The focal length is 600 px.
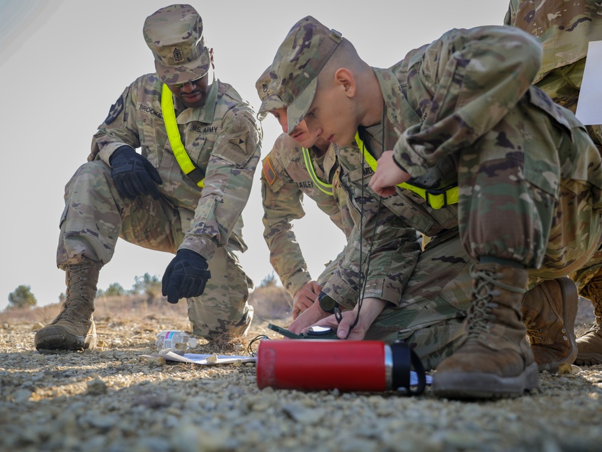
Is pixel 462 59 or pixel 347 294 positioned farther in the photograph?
pixel 347 294

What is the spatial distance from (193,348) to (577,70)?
9.98 feet

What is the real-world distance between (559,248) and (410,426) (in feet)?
4.61

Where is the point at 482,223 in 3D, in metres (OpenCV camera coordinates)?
(0.65, -0.01, 2.14)

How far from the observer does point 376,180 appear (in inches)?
97.7

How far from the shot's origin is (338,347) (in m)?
2.10

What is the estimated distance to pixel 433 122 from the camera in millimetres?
2288

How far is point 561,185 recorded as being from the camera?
8.31 feet

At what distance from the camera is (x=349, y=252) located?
3299 mm

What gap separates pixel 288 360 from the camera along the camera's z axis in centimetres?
213

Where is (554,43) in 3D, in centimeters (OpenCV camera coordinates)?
(141, -101, 334)

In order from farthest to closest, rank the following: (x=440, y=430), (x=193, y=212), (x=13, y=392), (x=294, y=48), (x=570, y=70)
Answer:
(x=193, y=212) > (x=570, y=70) > (x=294, y=48) > (x=13, y=392) > (x=440, y=430)

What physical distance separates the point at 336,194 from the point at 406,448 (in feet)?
8.89

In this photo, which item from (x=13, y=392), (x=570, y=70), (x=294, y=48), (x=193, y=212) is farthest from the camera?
(x=193, y=212)

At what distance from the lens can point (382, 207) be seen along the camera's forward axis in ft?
10.6

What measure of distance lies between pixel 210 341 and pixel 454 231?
2358 millimetres

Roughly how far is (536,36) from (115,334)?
4299 millimetres

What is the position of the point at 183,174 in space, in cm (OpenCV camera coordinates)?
(-94, -41, 477)

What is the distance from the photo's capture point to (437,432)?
1.48 meters

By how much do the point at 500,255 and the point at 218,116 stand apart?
2.99 m

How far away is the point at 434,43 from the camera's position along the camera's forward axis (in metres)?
2.63

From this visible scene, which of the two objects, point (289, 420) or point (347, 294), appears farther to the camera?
point (347, 294)

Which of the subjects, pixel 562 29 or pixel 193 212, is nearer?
pixel 562 29
